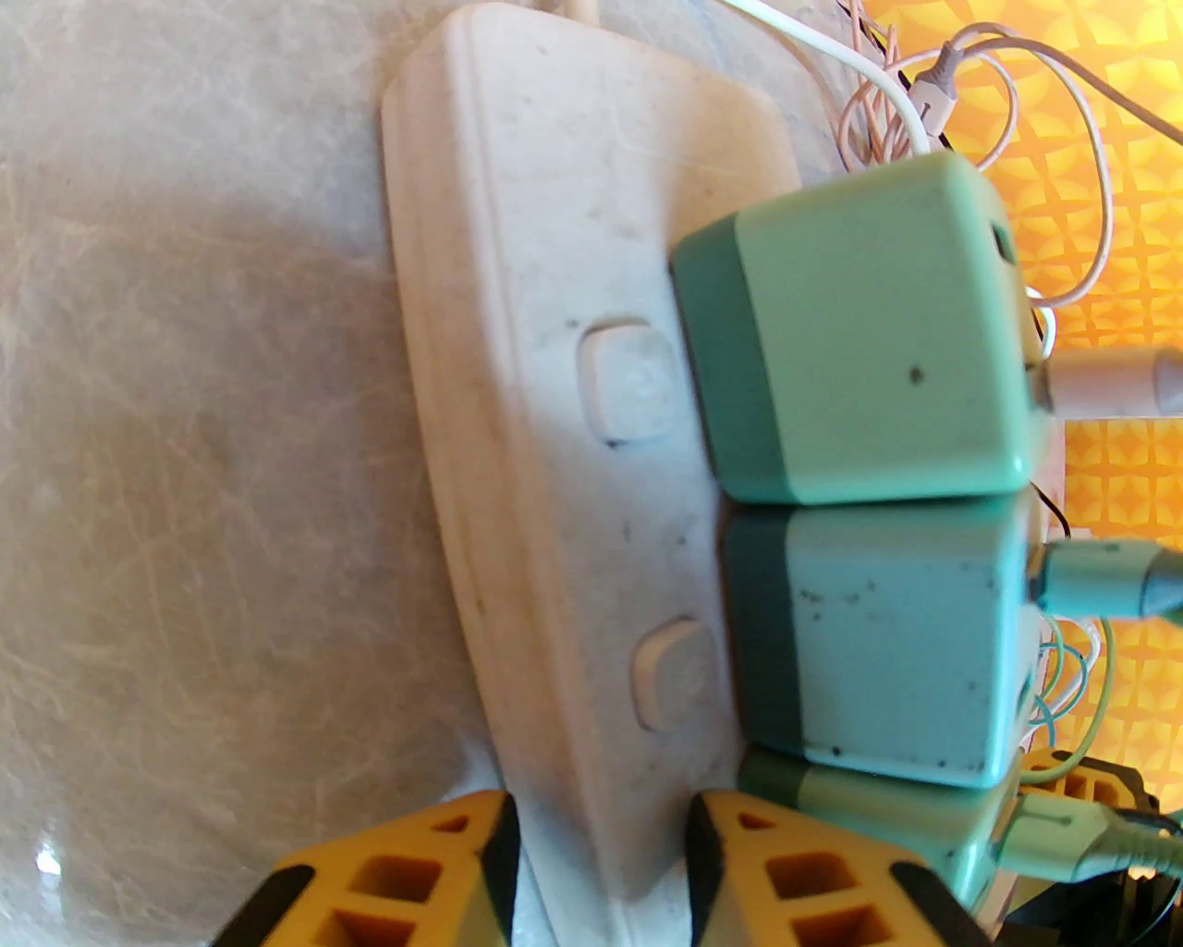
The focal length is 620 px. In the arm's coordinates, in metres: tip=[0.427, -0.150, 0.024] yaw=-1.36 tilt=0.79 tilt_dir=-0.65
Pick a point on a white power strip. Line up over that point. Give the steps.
White power strip: pixel (556, 153)
Going straight down, the gripper lands at: (552, 781)
Error right in the picture ≈ -0.013 m
Error up in the picture ≈ 0.090 m
Picture right, in the arm's axes = (cos(yaw), sin(yaw)) = (cos(-1.36), sin(-1.36)) = (0.209, -0.978)
Picture up, in the arm's axes = (-sin(yaw), cos(yaw)) = (0.978, 0.209)
Move = error right · picture right + error up · picture up = -0.013 · (0.209, -0.978) + 0.090 · (0.978, 0.209) = (0.085, 0.032) m
Goal = tip + move = (0.427, -0.150) + (0.085, 0.032) = (0.512, -0.118) m
Length of the move = √(0.085² + 0.032²) = 0.091 m
Lined up before moving (within 0.02 m)? 0.091 ≥ 0.02, so no
